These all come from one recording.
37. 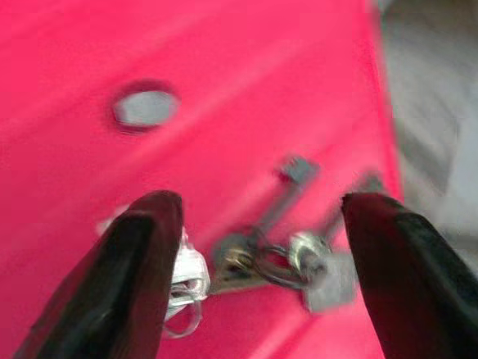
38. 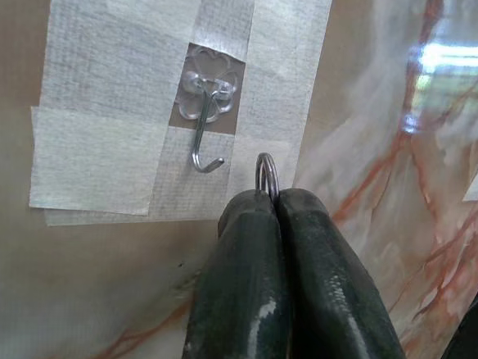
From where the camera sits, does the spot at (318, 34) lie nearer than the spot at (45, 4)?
no
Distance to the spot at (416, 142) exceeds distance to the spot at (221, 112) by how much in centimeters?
7.8
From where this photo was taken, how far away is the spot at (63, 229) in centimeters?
9.8
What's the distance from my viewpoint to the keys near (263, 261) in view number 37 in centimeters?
13.6
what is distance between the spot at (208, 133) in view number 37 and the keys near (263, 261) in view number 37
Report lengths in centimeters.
6.2
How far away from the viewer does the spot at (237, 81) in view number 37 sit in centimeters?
16.2
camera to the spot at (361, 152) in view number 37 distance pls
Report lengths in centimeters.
17.0
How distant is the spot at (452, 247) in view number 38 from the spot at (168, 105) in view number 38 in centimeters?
29.1
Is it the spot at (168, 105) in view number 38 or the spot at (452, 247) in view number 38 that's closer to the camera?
spot at (168, 105) in view number 38
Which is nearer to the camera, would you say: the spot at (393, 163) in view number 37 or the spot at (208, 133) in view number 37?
spot at (208, 133) in view number 37
